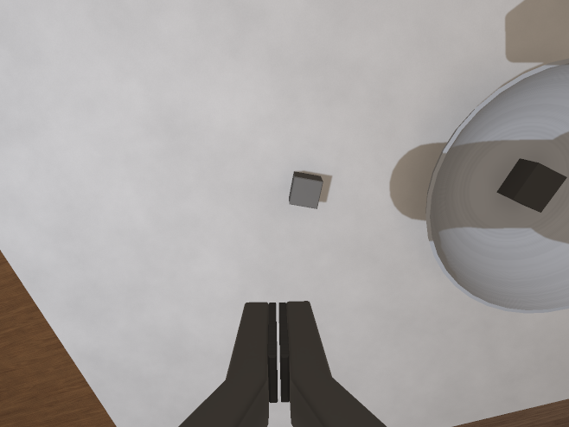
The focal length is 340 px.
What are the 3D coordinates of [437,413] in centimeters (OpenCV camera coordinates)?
(17.2, 22.7, 38.7)

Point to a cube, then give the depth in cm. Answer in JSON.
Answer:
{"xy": [305, 190], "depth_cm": 28.2}

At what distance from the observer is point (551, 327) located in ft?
1.152

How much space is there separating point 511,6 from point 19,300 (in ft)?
5.762

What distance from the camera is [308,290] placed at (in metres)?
0.338

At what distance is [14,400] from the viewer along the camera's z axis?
153.9 centimetres

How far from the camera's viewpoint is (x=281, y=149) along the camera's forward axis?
295 mm

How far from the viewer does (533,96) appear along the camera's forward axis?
0.263 m

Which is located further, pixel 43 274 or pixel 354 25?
pixel 43 274

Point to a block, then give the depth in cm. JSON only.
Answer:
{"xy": [531, 184], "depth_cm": 27.7}

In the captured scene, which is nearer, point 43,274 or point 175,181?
point 175,181

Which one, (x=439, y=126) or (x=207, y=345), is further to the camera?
(x=207, y=345)

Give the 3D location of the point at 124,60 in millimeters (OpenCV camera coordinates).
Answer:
(-129, -123, 273)

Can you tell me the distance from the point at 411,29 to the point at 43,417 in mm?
2093

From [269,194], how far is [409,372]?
0.248 metres

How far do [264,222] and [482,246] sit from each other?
7.90 inches

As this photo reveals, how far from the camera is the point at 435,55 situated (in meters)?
0.273

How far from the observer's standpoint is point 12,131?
0.290 meters

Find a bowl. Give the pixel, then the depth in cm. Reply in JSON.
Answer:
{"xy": [501, 230], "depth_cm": 31.4}

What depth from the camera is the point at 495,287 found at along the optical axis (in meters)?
0.298
